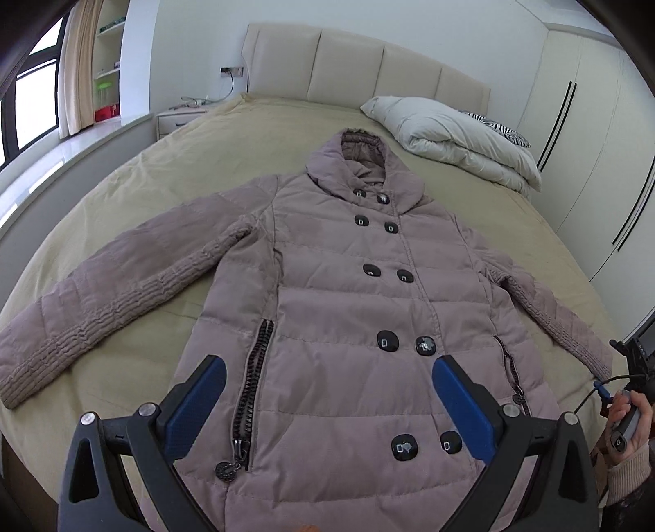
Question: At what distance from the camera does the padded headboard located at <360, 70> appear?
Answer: approx. 1136 millimetres

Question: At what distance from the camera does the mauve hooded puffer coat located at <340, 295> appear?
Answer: approx. 261 millimetres

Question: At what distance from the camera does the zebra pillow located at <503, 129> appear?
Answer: approx. 873 millimetres

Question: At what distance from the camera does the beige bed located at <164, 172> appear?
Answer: approx. 433 millimetres

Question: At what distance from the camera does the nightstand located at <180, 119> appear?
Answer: approx. 1174 millimetres

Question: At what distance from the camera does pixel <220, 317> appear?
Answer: approx. 211 millimetres

